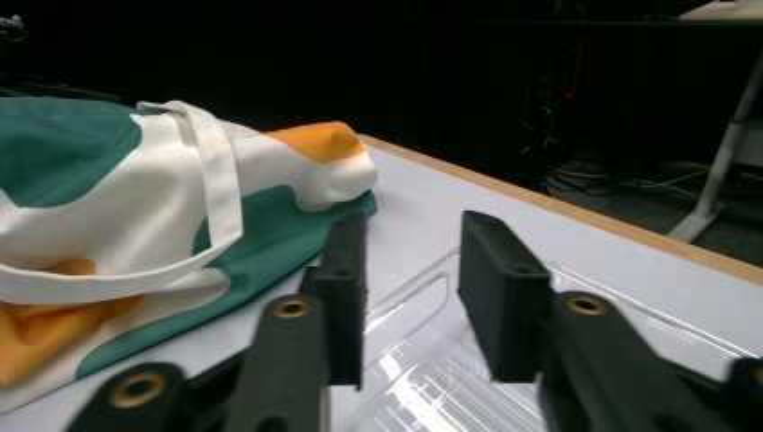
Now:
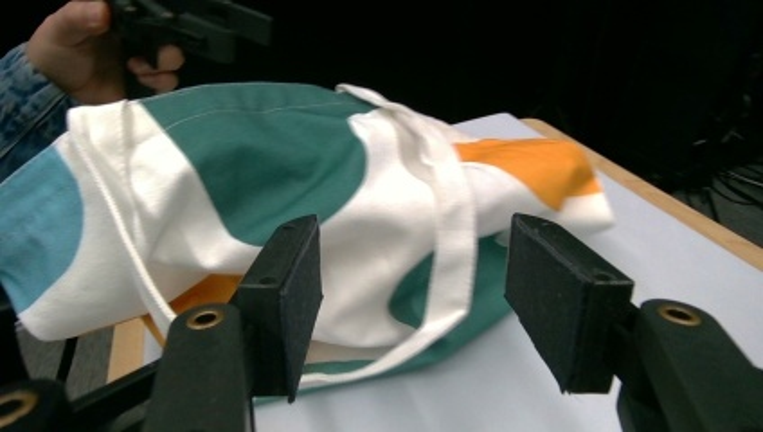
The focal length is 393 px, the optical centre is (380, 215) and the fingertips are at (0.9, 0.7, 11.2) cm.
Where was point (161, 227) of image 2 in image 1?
out of view
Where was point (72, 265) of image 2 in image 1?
out of view
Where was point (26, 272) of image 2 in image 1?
out of view
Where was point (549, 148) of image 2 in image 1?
[319, 125]
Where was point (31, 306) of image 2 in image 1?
out of view
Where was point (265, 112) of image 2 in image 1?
[53, 117]
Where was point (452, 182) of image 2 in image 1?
[211, 140]
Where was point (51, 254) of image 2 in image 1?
out of view
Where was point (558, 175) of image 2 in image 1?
[316, 137]
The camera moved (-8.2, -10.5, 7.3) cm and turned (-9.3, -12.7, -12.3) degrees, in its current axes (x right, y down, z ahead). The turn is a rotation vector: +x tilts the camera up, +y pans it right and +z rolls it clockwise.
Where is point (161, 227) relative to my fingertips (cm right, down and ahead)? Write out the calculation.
In image 1: out of view, so can't triangulate
Depth ≈ 20.1 cm
Right of the camera = (x − centre x) × depth / focal length = (161 − 380) × 20.1 / 393 = -11.2 cm
Down from the camera = (y − centre y) × depth / focal length = (227 − 215) × 20.1 / 393 = 0.6 cm
Offset = (right, down, depth) − fingertips = (-11.2, 0.6, 20.1) − (0.9, 0.7, 11.2) = (-12.1, -0.1, 8.9) cm
If I closed now, would that point be between the fingertips? no
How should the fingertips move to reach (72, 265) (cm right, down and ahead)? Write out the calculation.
In image 1: out of view, so can't triangulate
Depth ≈ 20.4 cm
Right of the camera ≈ -16.2 cm
Down from the camera ≈ 2.6 cm
Offset = (right, down, depth) − fingertips = (-16.2, 2.6, 20.4) − (0.9, 0.7, 11.2) = (-17.1, 1.9, 9.2) cm
If I closed now, would that point be between the fingertips? no
